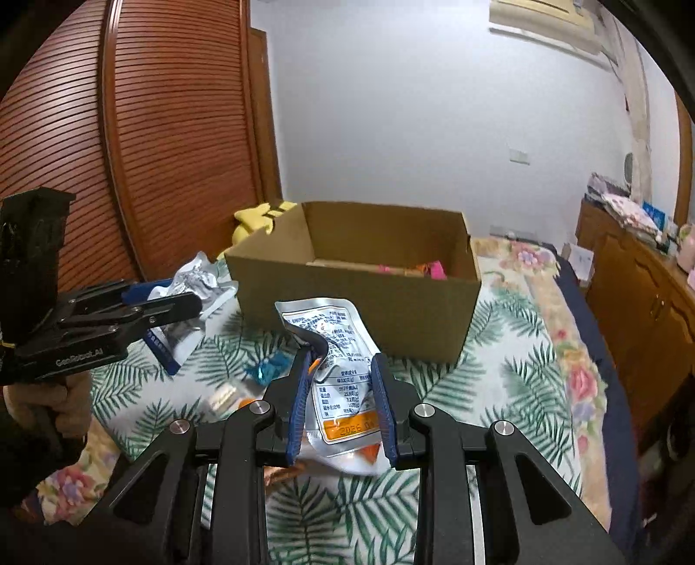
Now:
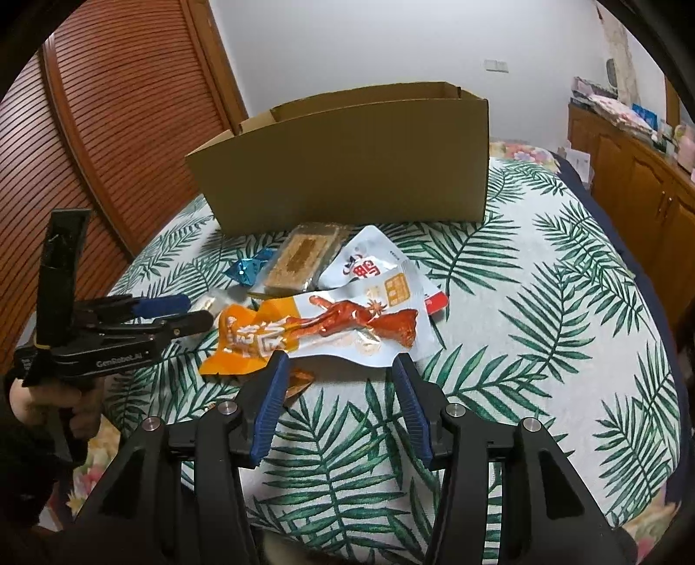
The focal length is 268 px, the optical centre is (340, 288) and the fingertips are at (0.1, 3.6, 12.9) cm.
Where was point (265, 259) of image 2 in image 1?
[278, 365]
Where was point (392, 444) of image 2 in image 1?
[349, 518]
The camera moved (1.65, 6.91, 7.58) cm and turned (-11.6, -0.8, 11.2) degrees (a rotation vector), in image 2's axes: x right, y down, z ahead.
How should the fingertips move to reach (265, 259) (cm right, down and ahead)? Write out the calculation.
Same point in image 1: (278, 365)
Lens distortion: too large to triangulate
Depth ≈ 24.9 cm
Right of the camera ≈ -7.2 cm
Down from the camera ≈ -2.7 cm
From the fingertips = (right, down, depth) - fingertips = (-7.2, -2.7, 24.9) - (0.1, 3.6, 12.9) = (-7.3, -6.3, 12.0) cm
Between the fingers? no
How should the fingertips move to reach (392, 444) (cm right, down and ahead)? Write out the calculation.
Same point in image 1: (349, 518)
Lens distortion: too large to triangulate
Depth ≈ 12.5 cm
Right of the camera ≈ 2.8 cm
Down from the camera ≈ 8.4 cm
From the fingertips = (right, down, depth) - fingertips = (2.8, 8.4, 12.5) - (0.1, 3.6, 12.9) = (2.7, 4.8, -0.4) cm
Between the fingers? no
